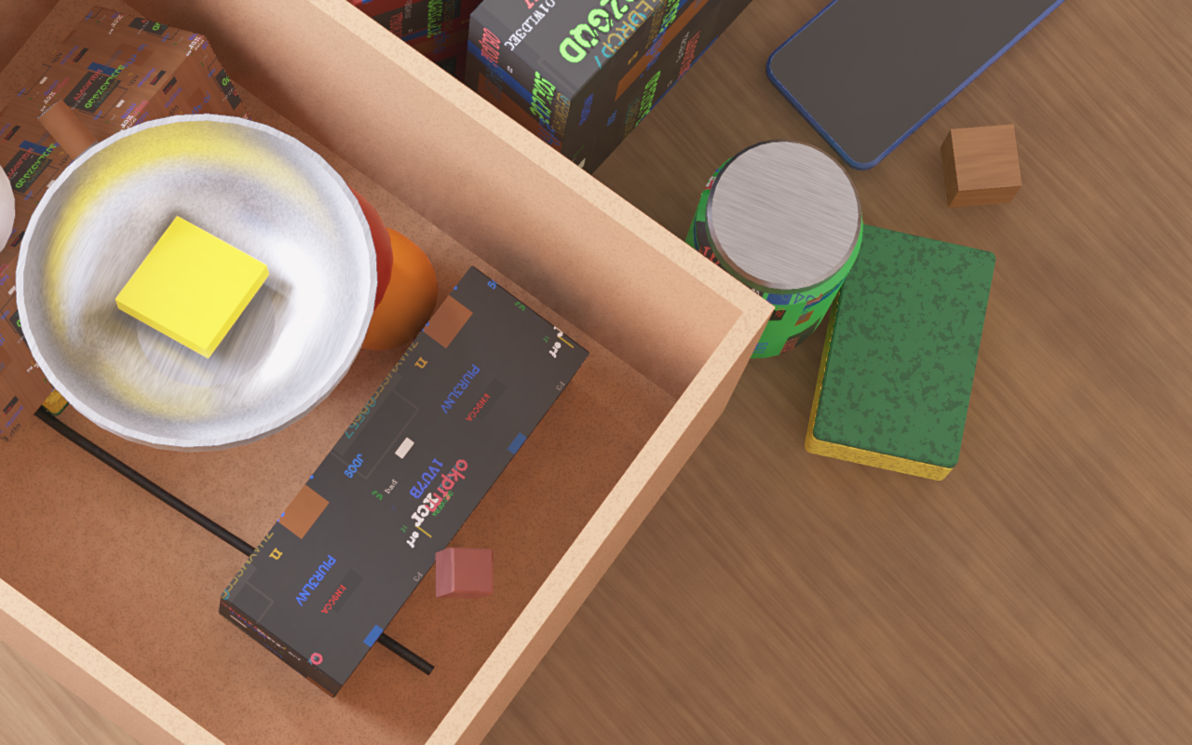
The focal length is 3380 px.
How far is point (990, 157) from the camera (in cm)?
167.9
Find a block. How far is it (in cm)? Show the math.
Position in the image: (464, 573)
Endpoints: (436, 573), (493, 573)
Span in the image = 493 - 436 = 57 px
Physical span: about 2.6 cm
Depth = focal length * physical span / span in the image = 3380 * 2.6 / 57 = 154.2 cm
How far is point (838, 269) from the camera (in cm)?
155.5
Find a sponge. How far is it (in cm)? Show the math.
Position in the image: (901, 354)
Endpoints: (878, 466), (924, 237)
Span in the image = sqrt((924 - 878)^2 + (466 - 237)^2) = 234 px
Physical span: about 11.5 cm
Depth = focal length * physical span / span in the image = 3380 * 11.5 / 234 = 166.1 cm
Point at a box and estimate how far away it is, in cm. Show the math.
Position in the image: (401, 481)
Endpoints: (272, 653), (530, 309)
Span in the image = sqrt((530 - 272)^2 + (653 - 309)^2) = 430 px
Physical span: about 20.2 cm
Depth = focal length * physical span / span in the image = 3380 * 20.2 / 430 = 158.8 cm
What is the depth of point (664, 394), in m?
1.672
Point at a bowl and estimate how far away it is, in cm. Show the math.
Position in the image: (242, 209)
Endpoints: (73, 406), (321, 157)
Span in the image = sqrt((321 - 73)^2 + (406 - 157)^2) = 351 px
Physical span: about 15.7 cm
Depth = focal length * physical span / span in the image = 3380 * 15.7 / 351 = 151.2 cm
